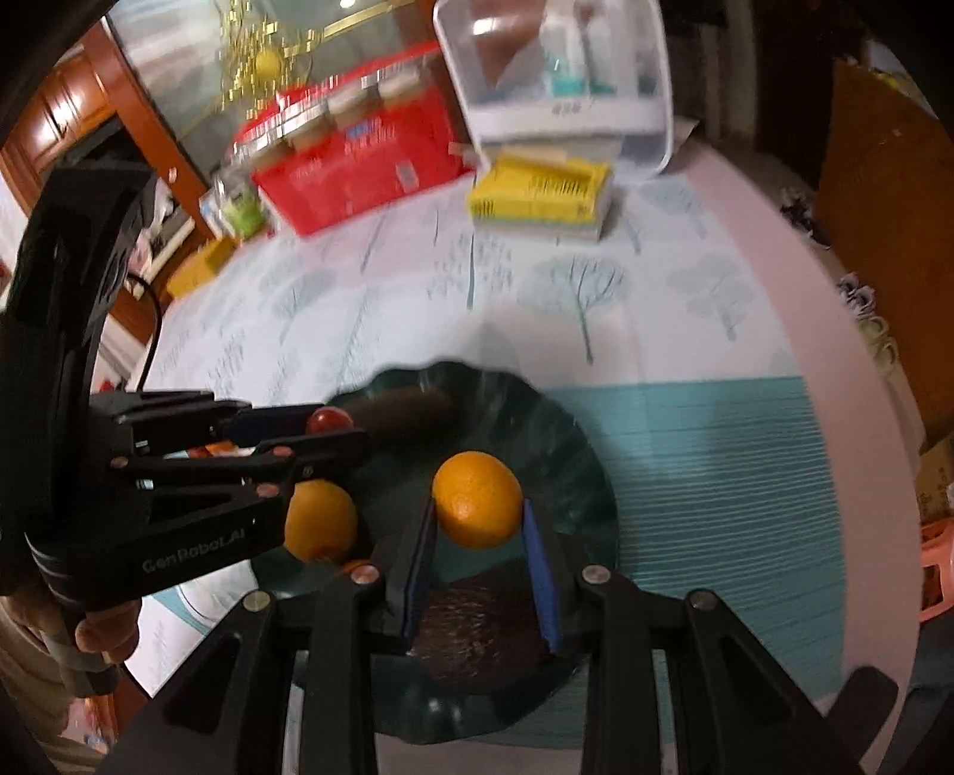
1. Using a heat-style depth colormap where near is light and far is dark, would the tomato @ (x=329, y=418) or the yellow orange @ (x=478, y=499) be the darker patch? Answer the tomato @ (x=329, y=418) or the yellow orange @ (x=478, y=499).
the tomato
2. Setting something down next to the tomato @ (x=329, y=418) but not between the yellow orange @ (x=478, y=499) and the tomato @ (x=329, y=418), which side of the tomato @ (x=329, y=418) should it go, right or left?
left
3. A list of the two items meant to run from left to right was accidentally written right to left. Which item heads that mistaken list, the tomato @ (x=329, y=418) or the yellow orange @ (x=478, y=499)?
the yellow orange
4. If the camera faces along -z, as in OpenGL, which would have the smaller z coordinate, the yellow orange @ (x=478, y=499) or the tomato @ (x=329, y=418)?
the tomato
